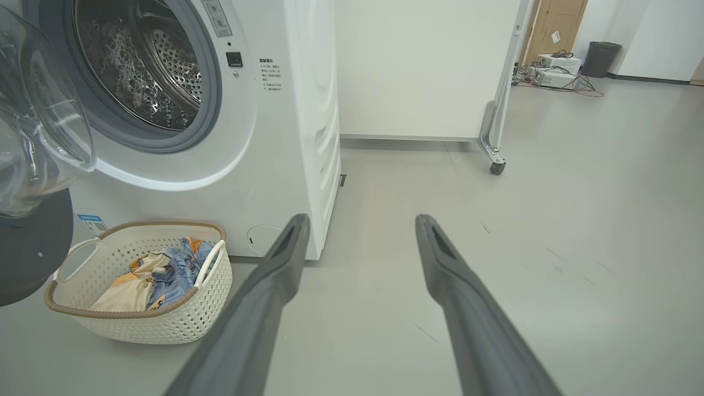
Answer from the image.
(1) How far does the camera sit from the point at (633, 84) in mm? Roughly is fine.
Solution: 2216
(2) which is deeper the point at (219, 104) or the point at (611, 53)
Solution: point at (611, 53)
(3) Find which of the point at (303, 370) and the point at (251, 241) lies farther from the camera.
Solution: point at (251, 241)
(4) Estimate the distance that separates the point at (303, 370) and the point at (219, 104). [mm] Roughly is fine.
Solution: 490
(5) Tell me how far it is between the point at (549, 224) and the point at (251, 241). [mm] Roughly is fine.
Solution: 839
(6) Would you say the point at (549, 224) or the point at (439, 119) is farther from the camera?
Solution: point at (439, 119)
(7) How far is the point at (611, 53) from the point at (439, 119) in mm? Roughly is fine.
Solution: 2444
